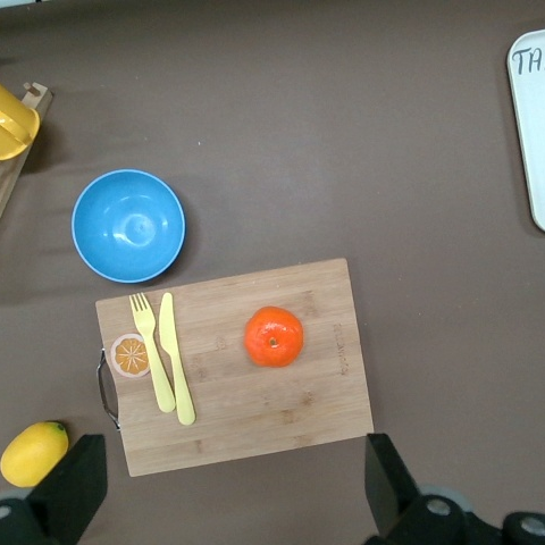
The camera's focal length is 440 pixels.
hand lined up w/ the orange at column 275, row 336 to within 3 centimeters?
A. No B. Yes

A. No

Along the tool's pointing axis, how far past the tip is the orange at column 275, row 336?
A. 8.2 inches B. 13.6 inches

B. 13.6 inches

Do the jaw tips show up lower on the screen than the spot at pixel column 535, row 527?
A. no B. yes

A. no

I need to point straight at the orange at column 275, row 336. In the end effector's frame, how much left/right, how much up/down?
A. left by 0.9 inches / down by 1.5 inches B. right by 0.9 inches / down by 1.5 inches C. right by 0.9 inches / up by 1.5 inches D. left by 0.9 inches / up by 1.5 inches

B. right by 0.9 inches / down by 1.5 inches

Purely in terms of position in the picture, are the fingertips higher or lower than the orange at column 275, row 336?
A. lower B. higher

A. lower

